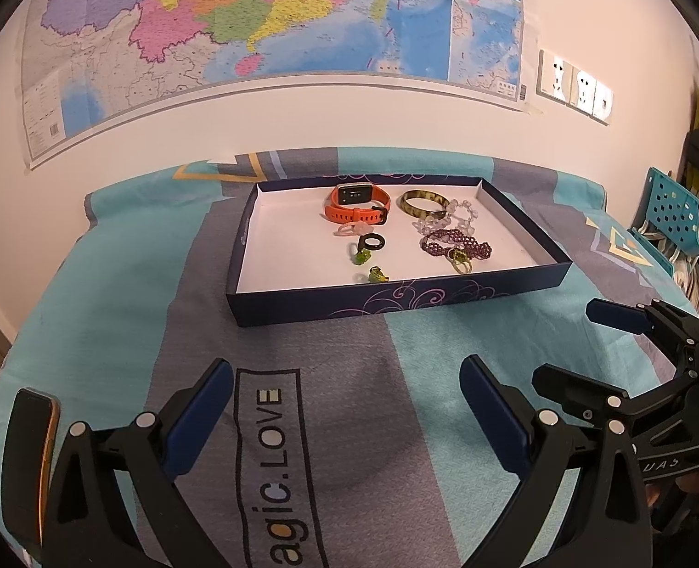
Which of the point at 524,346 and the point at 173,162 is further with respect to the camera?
the point at 173,162

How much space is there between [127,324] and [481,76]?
0.532 meters

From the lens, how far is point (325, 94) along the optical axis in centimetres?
31.6

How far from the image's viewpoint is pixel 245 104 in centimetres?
30.7

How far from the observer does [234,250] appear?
0.203 meters

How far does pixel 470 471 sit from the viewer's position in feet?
0.387

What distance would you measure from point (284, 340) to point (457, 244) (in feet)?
0.616

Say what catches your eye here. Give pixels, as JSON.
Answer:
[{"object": "dark phone", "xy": [29, 461]}, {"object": "large coloured map", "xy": [251, 39]}]

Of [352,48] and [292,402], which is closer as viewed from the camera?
[292,402]

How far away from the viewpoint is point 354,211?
27.1cm

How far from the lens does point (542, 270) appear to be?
0.203 metres

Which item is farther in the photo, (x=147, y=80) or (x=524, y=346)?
(x=147, y=80)

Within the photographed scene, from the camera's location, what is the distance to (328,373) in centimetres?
16.6

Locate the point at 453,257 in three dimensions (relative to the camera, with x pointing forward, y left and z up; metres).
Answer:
(0.247, -0.096, 0.024)

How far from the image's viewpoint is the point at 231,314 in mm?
195

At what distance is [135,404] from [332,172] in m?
0.353

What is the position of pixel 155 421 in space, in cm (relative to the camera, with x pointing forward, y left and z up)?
(6.0, 5.6, -4.0)

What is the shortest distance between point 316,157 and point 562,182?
475 mm
